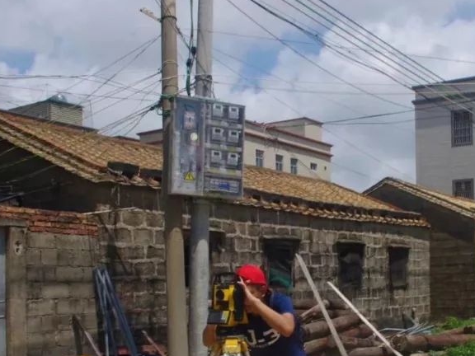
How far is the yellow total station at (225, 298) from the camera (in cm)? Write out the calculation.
Edge pixels: (227, 273), (227, 329)
Physical size: about 35.1 cm
Apparent size = 329 - 273 = 56 px
Focal length: about 710 px
Depth = focal length * physical size / apparent size = 710 * 35.1 / 56 = 445.0 cm
